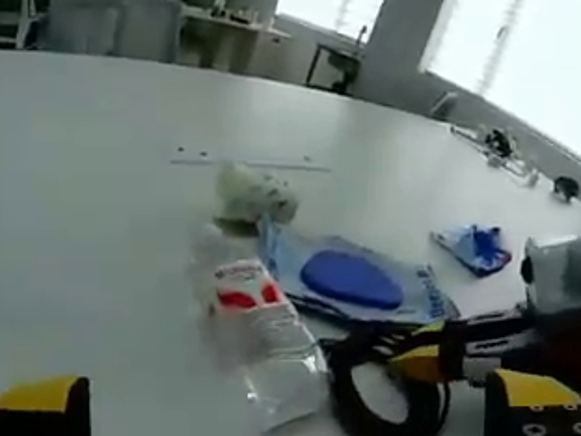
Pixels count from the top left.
What's the distance from my viewpoint to the bottle at (257, 317)? Roughly is fine.
The bottle at (257, 317) sits about 25cm away.
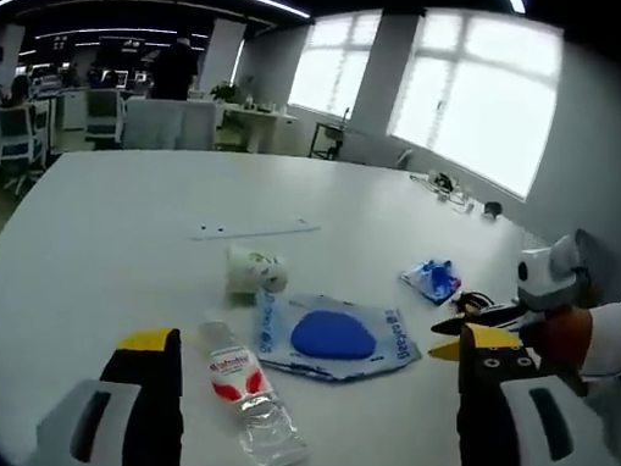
What's the distance from my viewpoint to the thin white strip at (255, 227)? Roughly is fine.
The thin white strip at (255, 227) sits about 52cm away.
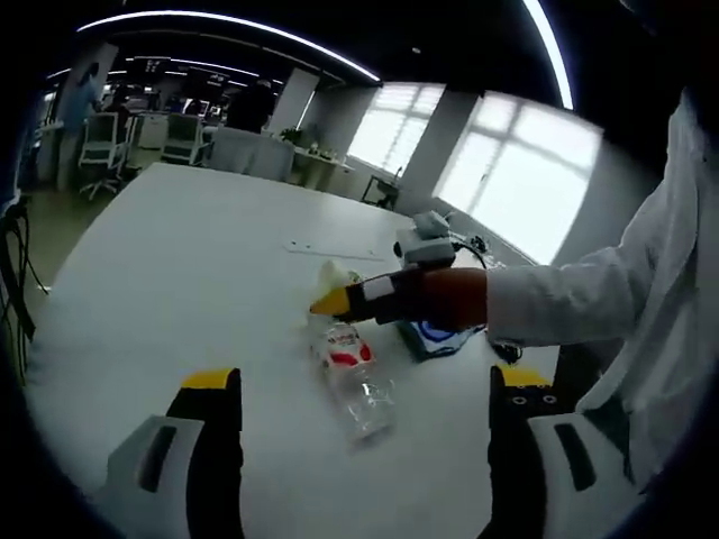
What's the distance from my viewpoint to the white printed roll at (338, 273)? Roughly is fine.
The white printed roll at (338, 273) sits about 36cm away.
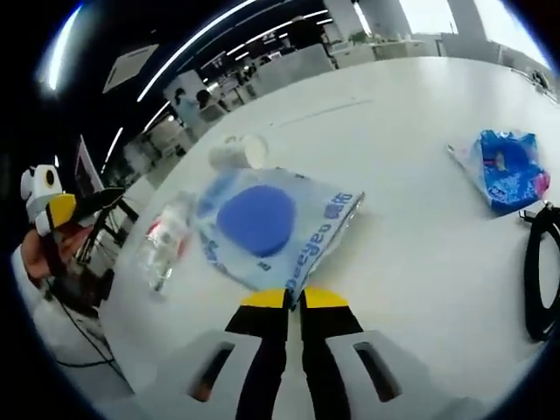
What's the distance from my viewpoint to the plastic bag at (271, 229)? Roughly is fine.
The plastic bag at (271, 229) sits about 17cm away.
